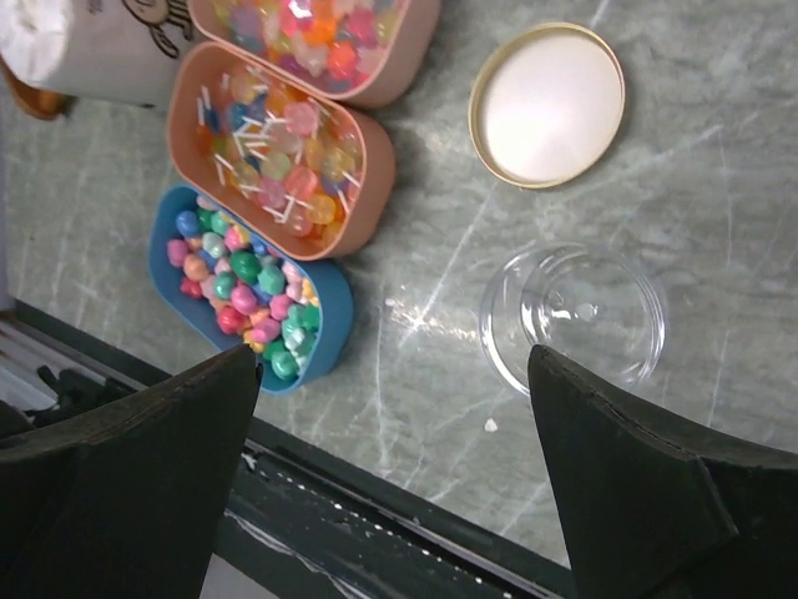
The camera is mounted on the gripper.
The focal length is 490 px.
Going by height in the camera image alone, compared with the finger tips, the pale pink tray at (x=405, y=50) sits higher.
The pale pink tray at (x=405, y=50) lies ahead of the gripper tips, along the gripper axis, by 21 centimeters.
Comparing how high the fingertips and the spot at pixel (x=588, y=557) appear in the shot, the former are higher.
